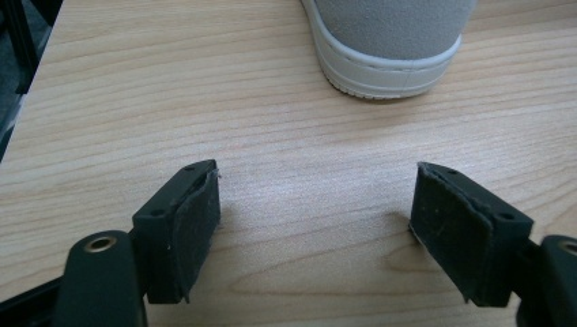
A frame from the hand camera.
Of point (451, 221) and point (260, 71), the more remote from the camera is point (260, 71).
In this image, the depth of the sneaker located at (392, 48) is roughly 11 cm.
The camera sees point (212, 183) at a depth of 8 cm.
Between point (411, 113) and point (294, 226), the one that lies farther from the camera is point (411, 113).
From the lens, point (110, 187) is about 11 cm away.
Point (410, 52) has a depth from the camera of 11 cm.
